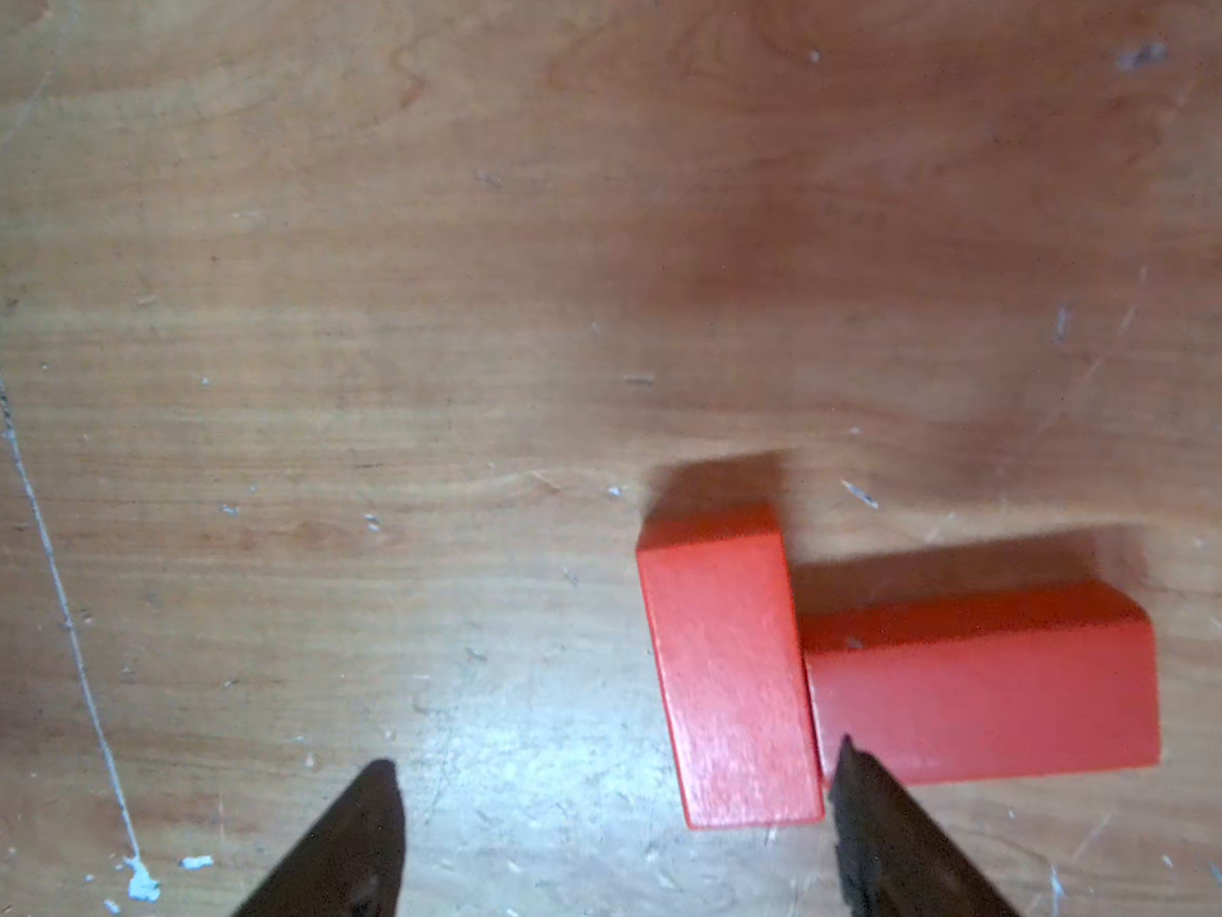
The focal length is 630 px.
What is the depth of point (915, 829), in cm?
7.7
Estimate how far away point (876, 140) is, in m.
0.124
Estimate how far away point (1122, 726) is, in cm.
11.9
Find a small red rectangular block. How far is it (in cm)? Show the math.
Position in the image: (710, 565)
Edge pixels: (660, 684), (802, 660)
Apparent span = sqrt((802 - 660)^2 + (684 - 660)^2) = 144 px
True span: about 2.9 cm
Distance = focal length * true span / apparent span = 630 * 2.9 / 144 = 12.7 cm
